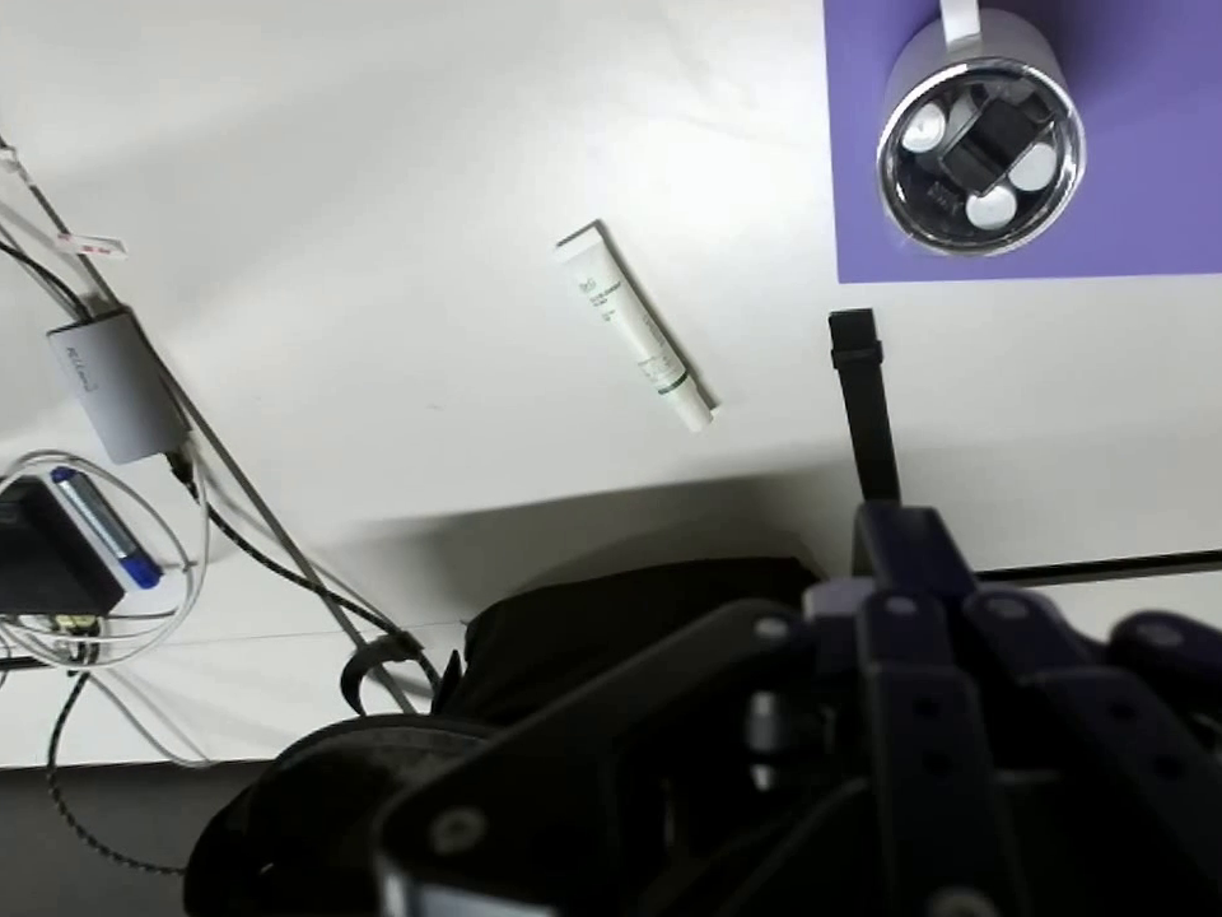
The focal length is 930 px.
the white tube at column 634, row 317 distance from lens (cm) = 56.9
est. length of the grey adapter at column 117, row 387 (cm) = 10.1
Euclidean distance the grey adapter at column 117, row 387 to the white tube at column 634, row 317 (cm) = 37.9
